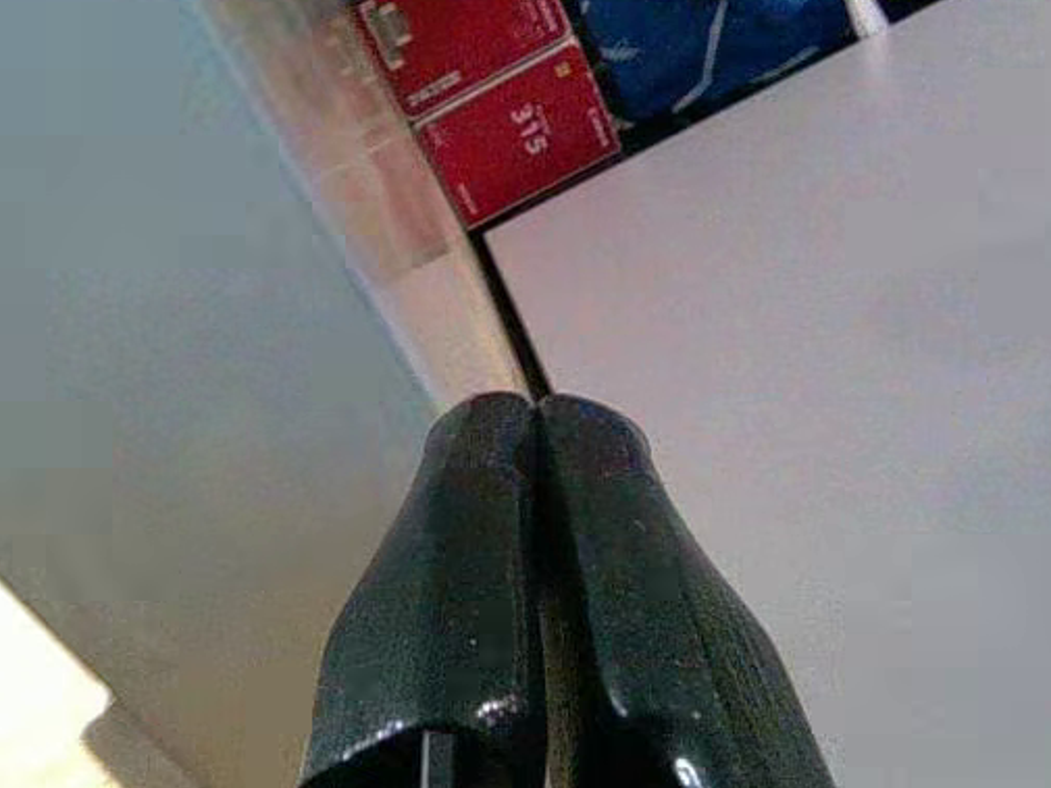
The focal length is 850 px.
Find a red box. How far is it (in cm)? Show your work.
Pixel: (535, 127)
Endpoints: (440, 176), (597, 95)
Size in the image = sqrt((597 - 440)^2 + (176 - 95)^2) = 177 px
Real size ≈ 14.9 cm
Depth = focal length * real size / size in the image = 850 * 14.9 / 177 = 71.6 cm
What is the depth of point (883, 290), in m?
0.378
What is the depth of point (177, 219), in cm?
12.2
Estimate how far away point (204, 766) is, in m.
0.176
